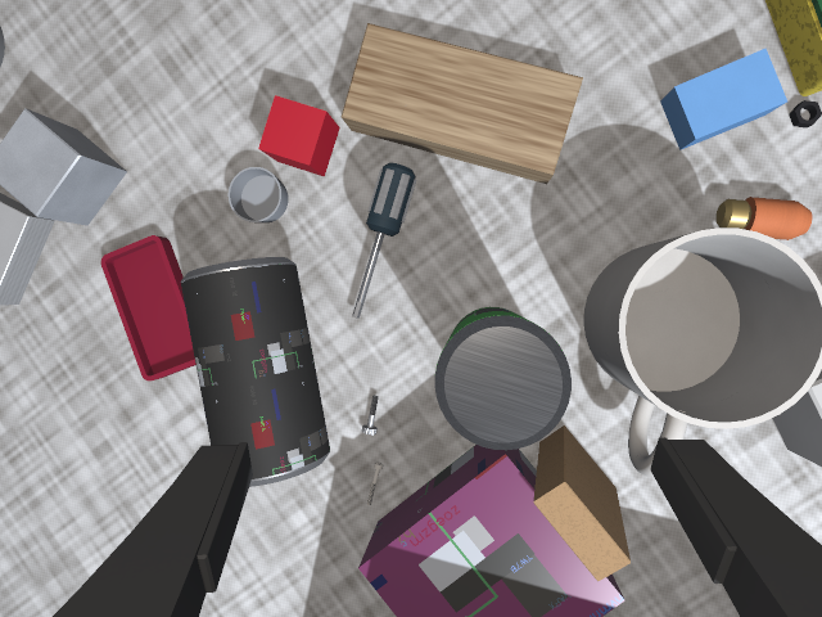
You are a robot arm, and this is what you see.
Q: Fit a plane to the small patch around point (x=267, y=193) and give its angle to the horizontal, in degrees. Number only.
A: 0
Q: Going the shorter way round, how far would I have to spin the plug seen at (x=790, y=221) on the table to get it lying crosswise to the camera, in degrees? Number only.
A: 7
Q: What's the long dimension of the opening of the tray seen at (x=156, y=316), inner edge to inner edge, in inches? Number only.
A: 3
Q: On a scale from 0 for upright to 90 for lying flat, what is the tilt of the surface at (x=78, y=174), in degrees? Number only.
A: 0
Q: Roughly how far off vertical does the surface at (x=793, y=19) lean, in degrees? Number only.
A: 0
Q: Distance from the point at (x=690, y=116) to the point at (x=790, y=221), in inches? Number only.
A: 3
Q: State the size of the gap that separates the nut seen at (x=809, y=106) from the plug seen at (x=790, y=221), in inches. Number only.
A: 2
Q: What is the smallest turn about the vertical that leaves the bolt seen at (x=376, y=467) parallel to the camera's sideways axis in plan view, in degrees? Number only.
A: 76
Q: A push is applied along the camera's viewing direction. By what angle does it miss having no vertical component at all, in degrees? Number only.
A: 83
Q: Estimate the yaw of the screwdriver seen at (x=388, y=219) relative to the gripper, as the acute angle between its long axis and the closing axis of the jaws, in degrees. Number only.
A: 72
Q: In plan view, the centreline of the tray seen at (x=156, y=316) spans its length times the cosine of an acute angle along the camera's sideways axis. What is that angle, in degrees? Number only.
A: 69
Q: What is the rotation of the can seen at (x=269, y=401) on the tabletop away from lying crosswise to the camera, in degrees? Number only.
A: 80
